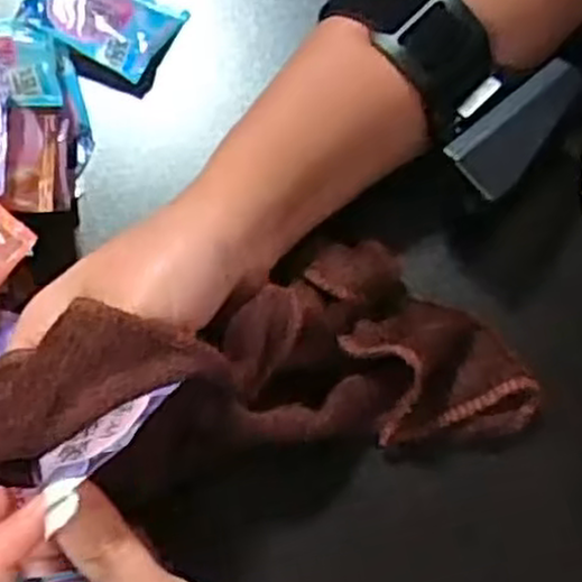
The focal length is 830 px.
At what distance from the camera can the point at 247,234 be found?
307mm

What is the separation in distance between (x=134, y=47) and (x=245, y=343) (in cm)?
16.4

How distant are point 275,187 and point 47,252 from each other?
11.3 cm

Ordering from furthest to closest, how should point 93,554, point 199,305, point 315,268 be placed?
point 315,268 > point 199,305 > point 93,554

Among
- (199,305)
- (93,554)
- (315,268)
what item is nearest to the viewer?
(93,554)

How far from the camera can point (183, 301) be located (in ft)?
0.97

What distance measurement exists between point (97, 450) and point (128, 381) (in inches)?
1.19

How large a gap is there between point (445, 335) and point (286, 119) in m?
0.10

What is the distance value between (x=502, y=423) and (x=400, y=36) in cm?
15.7

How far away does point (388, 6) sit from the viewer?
0.33 m

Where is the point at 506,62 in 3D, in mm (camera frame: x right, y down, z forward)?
(89, -95, 346)

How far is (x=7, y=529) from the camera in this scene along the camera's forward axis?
252 mm

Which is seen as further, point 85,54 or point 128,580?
point 85,54

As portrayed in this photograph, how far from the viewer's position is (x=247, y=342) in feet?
0.99

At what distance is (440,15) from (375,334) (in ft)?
0.41

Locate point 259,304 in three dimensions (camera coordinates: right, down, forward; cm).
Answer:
(-1.1, 0.5, 30.4)

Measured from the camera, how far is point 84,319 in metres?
0.27

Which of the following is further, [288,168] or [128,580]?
[288,168]

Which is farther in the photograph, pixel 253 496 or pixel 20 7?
pixel 20 7

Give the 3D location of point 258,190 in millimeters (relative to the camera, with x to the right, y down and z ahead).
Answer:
(-12, -37, 309)

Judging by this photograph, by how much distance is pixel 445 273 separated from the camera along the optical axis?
35.3 centimetres

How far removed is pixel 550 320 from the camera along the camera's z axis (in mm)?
349

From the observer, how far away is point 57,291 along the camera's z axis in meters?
0.30
